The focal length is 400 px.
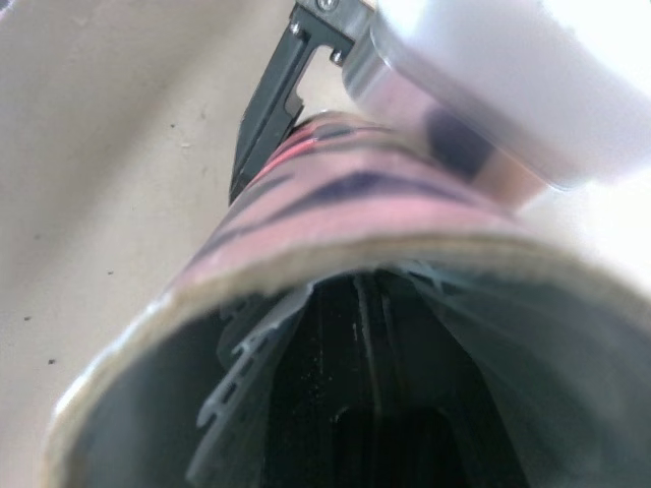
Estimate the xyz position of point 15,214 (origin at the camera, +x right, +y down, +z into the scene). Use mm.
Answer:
(-115, -11, 145)

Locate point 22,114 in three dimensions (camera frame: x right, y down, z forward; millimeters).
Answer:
(-117, -50, 151)

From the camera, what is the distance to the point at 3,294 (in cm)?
14.0

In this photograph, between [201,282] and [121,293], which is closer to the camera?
[201,282]

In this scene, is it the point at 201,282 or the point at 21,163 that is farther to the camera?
the point at 21,163

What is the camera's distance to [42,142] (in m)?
0.15

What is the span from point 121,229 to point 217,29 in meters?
0.10

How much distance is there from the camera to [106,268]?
15.3 cm

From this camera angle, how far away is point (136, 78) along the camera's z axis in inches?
6.65

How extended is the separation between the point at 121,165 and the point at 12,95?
0.148ft

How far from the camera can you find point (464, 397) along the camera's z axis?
6.0 cm

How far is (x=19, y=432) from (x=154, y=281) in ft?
0.22

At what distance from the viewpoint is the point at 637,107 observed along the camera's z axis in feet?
0.20

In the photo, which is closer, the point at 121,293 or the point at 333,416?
the point at 333,416

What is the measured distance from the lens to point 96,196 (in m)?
0.16

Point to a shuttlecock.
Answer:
(255, 406)

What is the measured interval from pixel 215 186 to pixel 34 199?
0.220 ft

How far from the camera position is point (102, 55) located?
0.17m
